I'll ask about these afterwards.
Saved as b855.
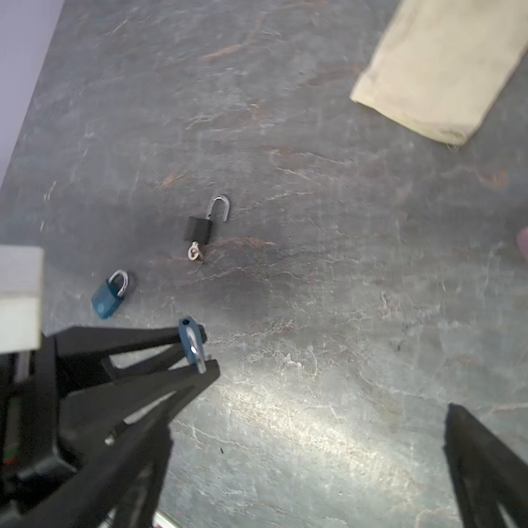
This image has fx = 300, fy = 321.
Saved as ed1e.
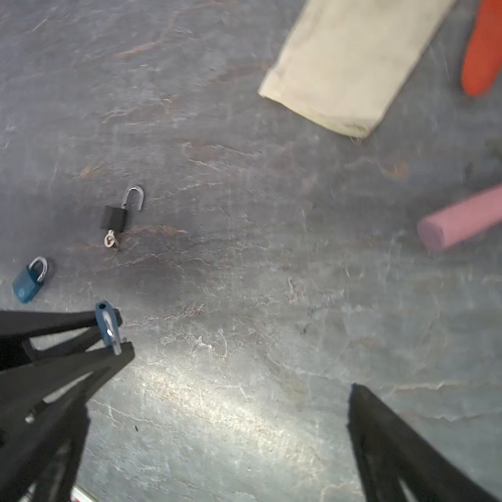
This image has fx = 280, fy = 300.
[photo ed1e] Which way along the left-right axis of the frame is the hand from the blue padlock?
right

